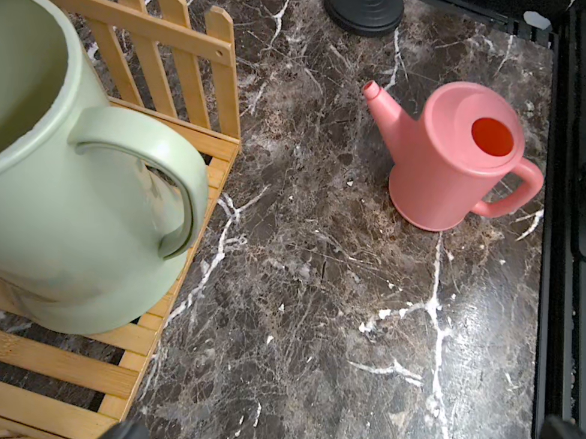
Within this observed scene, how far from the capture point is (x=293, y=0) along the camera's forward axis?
0.547m

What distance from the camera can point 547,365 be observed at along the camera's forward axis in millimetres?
390

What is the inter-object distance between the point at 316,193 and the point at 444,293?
166 mm

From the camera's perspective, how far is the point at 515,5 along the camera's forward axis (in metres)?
0.613

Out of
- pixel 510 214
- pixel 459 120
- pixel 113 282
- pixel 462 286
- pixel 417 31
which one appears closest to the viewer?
pixel 113 282

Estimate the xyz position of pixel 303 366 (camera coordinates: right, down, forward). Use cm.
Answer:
(1.1, 12.3, 36.8)

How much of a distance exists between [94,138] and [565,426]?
199 mm

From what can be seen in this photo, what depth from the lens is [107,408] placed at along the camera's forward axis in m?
0.333

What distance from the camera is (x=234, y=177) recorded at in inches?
17.23

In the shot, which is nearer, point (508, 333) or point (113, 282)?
point (113, 282)

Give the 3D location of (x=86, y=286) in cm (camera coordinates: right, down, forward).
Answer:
(-13.4, 4.1, 28.8)

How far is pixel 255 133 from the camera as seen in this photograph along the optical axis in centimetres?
46.1

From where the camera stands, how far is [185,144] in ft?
0.670

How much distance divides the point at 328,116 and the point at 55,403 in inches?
14.17

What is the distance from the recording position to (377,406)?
35.6 cm

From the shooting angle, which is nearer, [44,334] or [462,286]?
[44,334]

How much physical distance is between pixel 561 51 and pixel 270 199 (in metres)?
0.507

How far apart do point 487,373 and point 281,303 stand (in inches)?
8.18

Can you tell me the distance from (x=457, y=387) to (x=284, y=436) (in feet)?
0.538

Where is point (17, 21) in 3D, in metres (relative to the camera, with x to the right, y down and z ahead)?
(-0.138, -0.095, 0.222)

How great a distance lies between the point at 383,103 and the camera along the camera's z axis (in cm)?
36.6

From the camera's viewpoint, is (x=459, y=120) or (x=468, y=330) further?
(x=468, y=330)

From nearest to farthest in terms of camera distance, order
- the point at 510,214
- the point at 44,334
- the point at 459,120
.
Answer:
the point at 459,120, the point at 44,334, the point at 510,214
